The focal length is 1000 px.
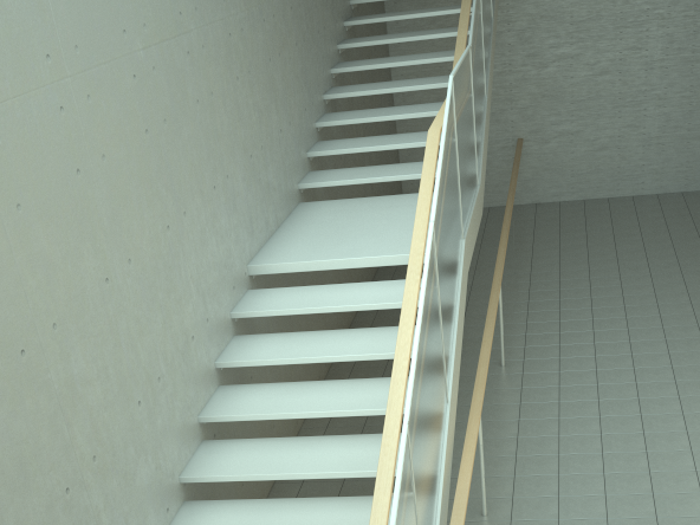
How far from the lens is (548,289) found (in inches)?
442

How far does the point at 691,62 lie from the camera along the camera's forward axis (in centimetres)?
1394

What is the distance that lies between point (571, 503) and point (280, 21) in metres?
4.63

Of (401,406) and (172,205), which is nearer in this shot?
(401,406)

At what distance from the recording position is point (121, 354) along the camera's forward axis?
5275 mm

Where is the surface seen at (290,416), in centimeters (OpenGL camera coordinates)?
(-36, -90, -611)

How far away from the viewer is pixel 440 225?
5.98 m

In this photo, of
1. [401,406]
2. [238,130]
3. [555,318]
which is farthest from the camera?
[555,318]

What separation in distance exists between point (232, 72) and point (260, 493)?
2889 millimetres

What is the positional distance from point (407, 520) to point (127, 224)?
2300 mm

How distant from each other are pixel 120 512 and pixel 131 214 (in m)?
1.58

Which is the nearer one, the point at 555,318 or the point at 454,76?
the point at 454,76

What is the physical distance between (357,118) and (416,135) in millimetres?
587

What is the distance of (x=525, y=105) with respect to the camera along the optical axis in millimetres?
14444

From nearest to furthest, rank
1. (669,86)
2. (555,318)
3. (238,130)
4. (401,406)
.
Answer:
(401,406), (238,130), (555,318), (669,86)

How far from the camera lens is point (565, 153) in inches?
571

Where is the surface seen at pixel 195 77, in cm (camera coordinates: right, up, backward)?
(-94, 107, -690)

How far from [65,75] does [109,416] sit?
1.55 meters

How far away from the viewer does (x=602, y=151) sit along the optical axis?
14420mm

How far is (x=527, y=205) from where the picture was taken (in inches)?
580

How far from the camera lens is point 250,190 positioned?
7797mm

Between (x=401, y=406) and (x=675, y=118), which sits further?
(x=675, y=118)

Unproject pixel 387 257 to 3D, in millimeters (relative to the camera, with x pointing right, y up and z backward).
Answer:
(261, 22, -7331)
